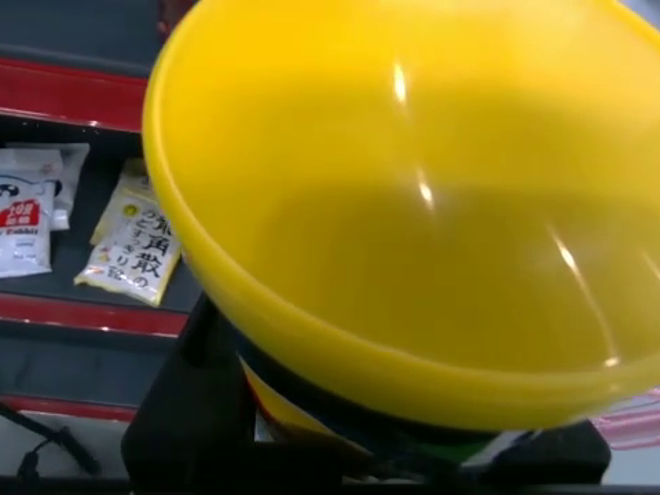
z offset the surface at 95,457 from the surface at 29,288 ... 32.9 centimeters.
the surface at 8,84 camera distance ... 31.4 centimeters.
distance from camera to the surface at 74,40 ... 32.5 centimeters.
